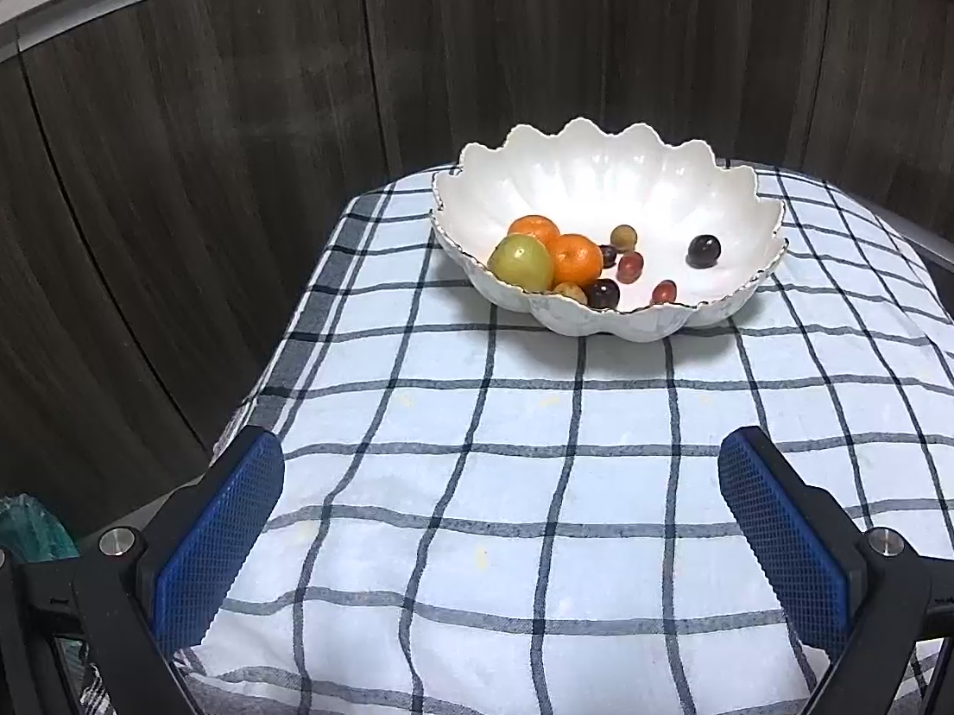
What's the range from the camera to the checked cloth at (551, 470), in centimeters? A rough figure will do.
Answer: It's roughly 28 cm from the lens.
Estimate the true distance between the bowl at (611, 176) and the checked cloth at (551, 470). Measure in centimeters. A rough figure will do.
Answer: I get 31 cm.
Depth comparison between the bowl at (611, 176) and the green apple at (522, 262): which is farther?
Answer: The bowl, by depth.
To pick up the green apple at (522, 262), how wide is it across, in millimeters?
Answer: Best guess: 45 mm.
